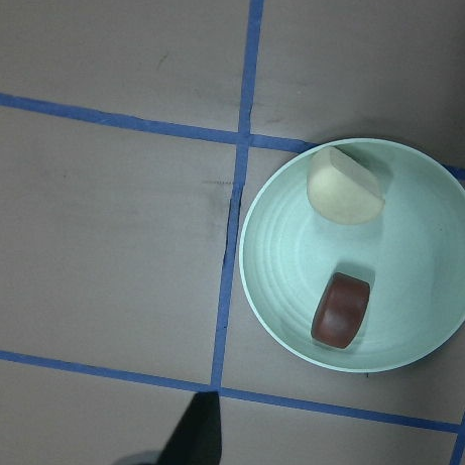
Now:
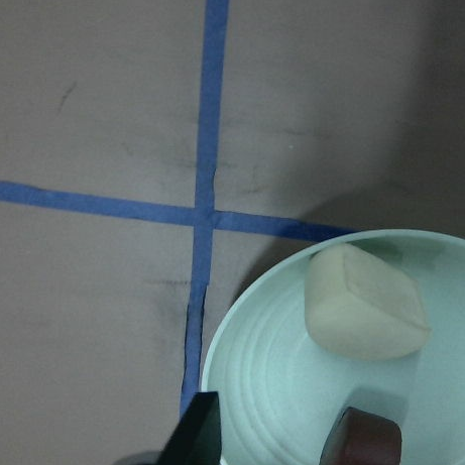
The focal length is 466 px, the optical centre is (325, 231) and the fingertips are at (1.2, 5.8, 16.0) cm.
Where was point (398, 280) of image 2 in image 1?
[365, 172]
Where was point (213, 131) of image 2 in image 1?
[251, 82]
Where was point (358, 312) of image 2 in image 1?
[339, 180]
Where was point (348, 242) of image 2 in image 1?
[333, 146]
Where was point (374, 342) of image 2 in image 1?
[349, 205]
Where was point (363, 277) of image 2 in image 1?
[342, 163]
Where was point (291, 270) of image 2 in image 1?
[298, 170]
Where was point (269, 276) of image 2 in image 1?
[284, 169]
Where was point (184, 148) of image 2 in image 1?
[232, 93]
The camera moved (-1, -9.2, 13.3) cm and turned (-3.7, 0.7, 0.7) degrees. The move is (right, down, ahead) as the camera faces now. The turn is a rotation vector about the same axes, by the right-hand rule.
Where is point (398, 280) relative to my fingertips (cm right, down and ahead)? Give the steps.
Same point in image 1: (365, 172)
Lens distortion: small
With the camera's turn undone = (365, 172) rotated by (3.7, -0.7, -0.7) degrees = (359, 141)
Parallax in y = 141 - 280 = -139 px
Pixels from centre = 141 - 231 = -90 px
Depth = (focal length × move down - pixels from centre × move ahead) / parallax = (466 × (-9.2) - (-90) × 13.3) / (-139) = (-4287.2 - (-1197)) / (-139) = -3090.2 / (-139) = 22.2 cm
Right of the camera = (x - centre x) × depth / focal length = (398 - 325) × 22.2 / 466 = 3.5 cm
Down from the camera = (y - centre y) × depth / focal length = (280 - 231) × 22.2 / 466 = 2.3 cm
From the fingertips = (right, down, depth) - fingertips = (3.5, 2.3, 22.2) - (1.2, 5.8, 16.0) = (2.3, -3.5, 6.2) cm
Is that point where the fingertips would close? no
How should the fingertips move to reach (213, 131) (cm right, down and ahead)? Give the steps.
Same point in image 1: (251, 82)
Lens distortion: small
With the camera's turn undone = (251, 82) rotated by (3.7, -0.7, -0.7) degrees = (241, 49)
Parallax in y = 49 - 131 = -82 px
Pixels from centre = 49 - 231 = -182 px
Depth = (focal length × move down - pixels from centre × move ahead) / parallax = (466 × (-9.2) - (-182) × 13.3) / (-82) = (-4287.2 - (-2420.6)) / (-82) = -1866.6 / (-82) = 22.8 cm
Right of the camera = (x - centre x) × depth / focal length = (213 - 325) × 22.8 / 466 = -5.5 cm
Down from the camera = (y - centre y) × depth / focal length = (131 - 231) × 22.8 / 466 = -4.9 cm
From the fingertips = (right, down, depth) - fingertips = (-5.5, -4.9, 22.8) - (1.2, 5.8, 16.0) = (-6.7, -10.7, 6.8) cm
Is that point where the fingertips would close? no
